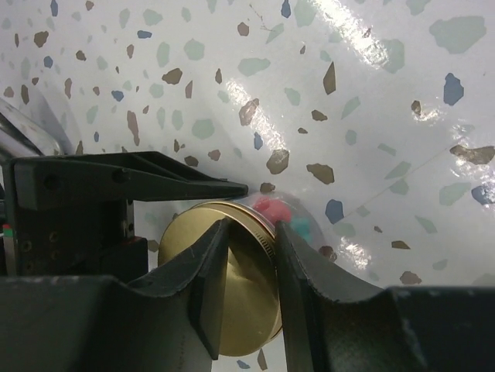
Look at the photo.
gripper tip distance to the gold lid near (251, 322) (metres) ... 0.048
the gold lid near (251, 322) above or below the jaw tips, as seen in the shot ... below
